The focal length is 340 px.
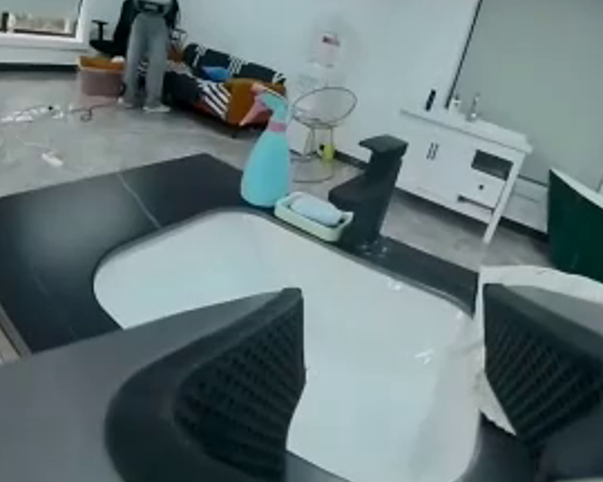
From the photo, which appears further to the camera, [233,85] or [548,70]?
[233,85]

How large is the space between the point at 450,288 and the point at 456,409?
212 mm

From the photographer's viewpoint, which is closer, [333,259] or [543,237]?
[333,259]

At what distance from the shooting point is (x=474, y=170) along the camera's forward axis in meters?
2.097

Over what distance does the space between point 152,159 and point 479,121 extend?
2459 mm

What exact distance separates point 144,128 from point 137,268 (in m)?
2.662

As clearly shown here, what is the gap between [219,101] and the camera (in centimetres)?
286.7

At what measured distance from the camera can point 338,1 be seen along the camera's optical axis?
100.38 inches

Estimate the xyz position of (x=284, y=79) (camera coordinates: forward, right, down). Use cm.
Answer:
(312.6, -22.3, -157.6)

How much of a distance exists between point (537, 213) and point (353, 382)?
2706 millimetres

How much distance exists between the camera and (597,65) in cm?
170.8

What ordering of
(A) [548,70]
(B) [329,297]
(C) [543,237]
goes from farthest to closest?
(C) [543,237] → (A) [548,70] → (B) [329,297]

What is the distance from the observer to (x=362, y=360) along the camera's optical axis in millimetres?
386

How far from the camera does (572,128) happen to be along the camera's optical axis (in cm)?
201.2

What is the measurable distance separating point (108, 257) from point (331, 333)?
281 mm

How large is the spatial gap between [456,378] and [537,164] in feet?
8.838

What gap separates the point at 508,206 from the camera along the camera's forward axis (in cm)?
243.3

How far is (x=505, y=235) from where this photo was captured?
237.8cm

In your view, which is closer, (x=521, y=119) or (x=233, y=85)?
(x=521, y=119)

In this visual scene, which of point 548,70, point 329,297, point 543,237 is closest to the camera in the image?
point 329,297

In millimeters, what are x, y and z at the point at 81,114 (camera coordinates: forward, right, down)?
(2560, -1870, -899)

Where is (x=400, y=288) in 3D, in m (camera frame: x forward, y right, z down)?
(0.489, 0.140, 0.074)

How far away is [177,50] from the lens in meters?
3.694
